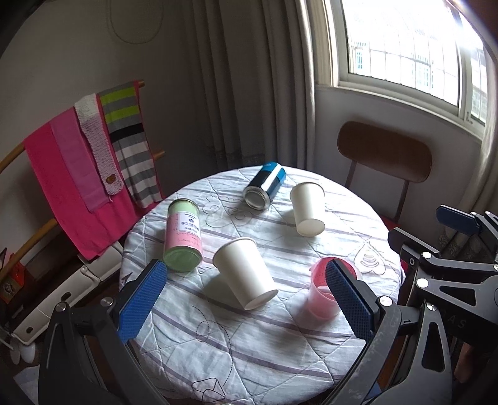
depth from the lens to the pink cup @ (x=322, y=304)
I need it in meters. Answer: The camera is 0.191 meters from the pink cup @ (x=322, y=304).
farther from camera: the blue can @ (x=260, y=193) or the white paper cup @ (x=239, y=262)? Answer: The farther one is the blue can.
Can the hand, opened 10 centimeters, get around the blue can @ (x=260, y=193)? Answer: Yes
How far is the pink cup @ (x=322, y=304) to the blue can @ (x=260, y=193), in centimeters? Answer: Roughly 24.3 centimeters in a straight line.
